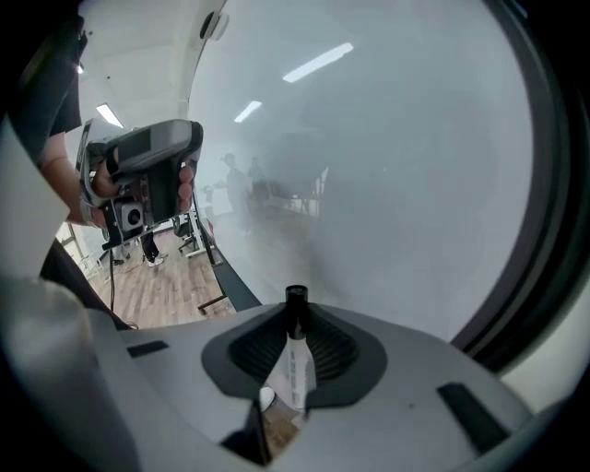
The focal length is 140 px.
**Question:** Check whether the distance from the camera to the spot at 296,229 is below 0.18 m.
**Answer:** Yes

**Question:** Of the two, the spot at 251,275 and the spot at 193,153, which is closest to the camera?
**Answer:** The spot at 193,153

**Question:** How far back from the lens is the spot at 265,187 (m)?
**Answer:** 0.153 m

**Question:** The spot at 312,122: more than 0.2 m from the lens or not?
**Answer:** No

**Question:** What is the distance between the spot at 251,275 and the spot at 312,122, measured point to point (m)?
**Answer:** 0.274 m

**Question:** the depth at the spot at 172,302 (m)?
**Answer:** 1.475 m

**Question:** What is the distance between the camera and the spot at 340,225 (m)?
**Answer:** 0.095 m

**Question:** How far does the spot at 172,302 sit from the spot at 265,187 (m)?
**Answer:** 2.386 m

